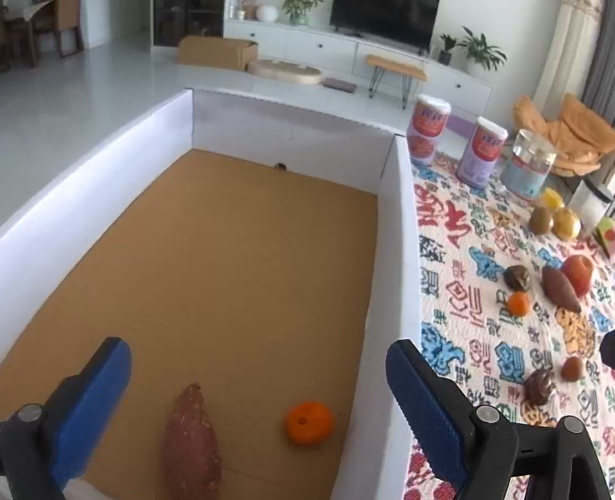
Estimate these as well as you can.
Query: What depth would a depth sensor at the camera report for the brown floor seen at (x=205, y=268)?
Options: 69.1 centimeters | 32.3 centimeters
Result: 32.3 centimeters
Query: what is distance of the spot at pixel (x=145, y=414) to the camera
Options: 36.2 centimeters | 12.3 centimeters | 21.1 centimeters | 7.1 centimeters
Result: 21.1 centimeters
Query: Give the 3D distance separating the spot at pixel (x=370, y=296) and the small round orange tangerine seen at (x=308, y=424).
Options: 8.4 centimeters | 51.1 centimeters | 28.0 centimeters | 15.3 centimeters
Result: 15.3 centimeters
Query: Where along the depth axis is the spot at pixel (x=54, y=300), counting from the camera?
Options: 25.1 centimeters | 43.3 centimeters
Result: 25.1 centimeters
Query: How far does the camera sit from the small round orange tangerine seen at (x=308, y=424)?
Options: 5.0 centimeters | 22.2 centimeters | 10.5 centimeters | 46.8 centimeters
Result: 22.2 centimeters
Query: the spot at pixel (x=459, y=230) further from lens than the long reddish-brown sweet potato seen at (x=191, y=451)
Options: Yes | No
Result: Yes
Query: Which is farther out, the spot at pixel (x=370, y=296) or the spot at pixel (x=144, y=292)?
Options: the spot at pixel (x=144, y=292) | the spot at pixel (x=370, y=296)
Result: the spot at pixel (x=370, y=296)
